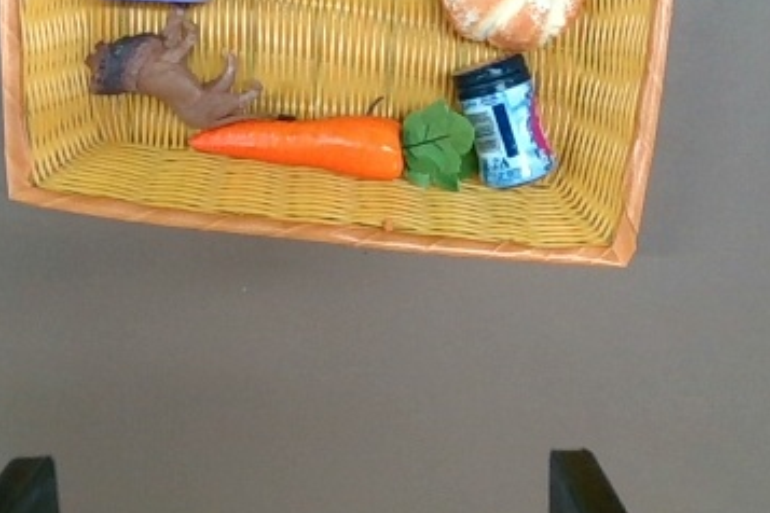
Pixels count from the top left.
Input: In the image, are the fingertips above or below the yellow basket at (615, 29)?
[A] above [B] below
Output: B
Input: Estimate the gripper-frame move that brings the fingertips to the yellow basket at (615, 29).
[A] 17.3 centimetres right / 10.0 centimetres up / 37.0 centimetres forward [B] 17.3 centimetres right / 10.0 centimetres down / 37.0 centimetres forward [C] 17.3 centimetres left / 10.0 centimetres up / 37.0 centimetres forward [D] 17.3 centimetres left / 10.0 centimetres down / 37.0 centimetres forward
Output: A
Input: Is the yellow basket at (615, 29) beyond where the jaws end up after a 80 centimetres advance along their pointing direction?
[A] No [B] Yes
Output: A
